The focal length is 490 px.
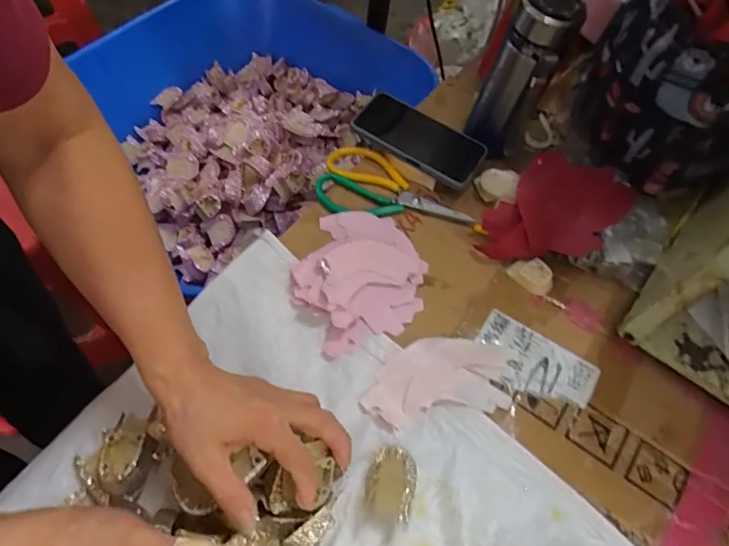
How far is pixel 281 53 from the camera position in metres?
0.97

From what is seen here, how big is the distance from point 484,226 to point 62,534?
1.582ft

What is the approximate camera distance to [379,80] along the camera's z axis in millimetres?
881

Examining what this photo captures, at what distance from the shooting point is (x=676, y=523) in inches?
17.79

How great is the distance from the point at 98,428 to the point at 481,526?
1.166ft

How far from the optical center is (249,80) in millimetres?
962

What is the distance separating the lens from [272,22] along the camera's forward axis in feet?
3.10

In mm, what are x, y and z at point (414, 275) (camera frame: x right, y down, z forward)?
(54, 3, 548)

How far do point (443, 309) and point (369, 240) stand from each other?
0.11m

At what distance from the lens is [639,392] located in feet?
1.64

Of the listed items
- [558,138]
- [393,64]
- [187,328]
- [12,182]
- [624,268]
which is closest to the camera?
[12,182]

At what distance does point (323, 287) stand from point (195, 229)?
312mm

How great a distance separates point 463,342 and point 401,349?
0.07 meters

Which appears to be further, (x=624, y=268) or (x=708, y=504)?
(x=624, y=268)

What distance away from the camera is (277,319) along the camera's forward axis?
1.675ft

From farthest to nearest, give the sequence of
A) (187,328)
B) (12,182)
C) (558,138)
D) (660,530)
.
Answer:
(558,138) → (660,530) → (187,328) → (12,182)

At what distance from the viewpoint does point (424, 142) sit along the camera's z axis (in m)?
0.65

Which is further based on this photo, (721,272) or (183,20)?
(183,20)

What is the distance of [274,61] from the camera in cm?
97.6

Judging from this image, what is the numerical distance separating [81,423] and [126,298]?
19.4 cm

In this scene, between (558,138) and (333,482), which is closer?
(333,482)

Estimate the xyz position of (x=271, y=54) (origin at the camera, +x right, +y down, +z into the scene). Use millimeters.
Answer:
(-189, -443, 973)

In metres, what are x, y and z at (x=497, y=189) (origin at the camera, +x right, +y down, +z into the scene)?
(0.161, -0.101, 0.601)
